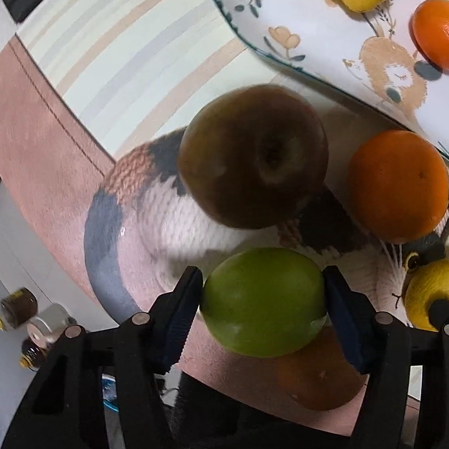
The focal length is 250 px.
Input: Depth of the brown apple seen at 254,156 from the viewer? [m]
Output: From the viewpoint of this photo, the brown apple seen at 254,156 is 0.081 m away.
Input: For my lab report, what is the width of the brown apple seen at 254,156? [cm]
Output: A grasp on the brown apple seen at 254,156 requires a jaw opening of about 5.9 cm.
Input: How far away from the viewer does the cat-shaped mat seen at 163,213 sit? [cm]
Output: In this image, the depth of the cat-shaped mat seen at 163,213 is roughly 13.2 cm.
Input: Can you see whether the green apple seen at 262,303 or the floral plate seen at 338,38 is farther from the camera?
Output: Between the green apple seen at 262,303 and the floral plate seen at 338,38, the greater distance from the camera belongs to the floral plate.
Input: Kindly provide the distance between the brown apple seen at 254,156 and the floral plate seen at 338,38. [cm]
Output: As the crow flies, the brown apple seen at 254,156 to the floral plate seen at 338,38 is 12.2 cm.
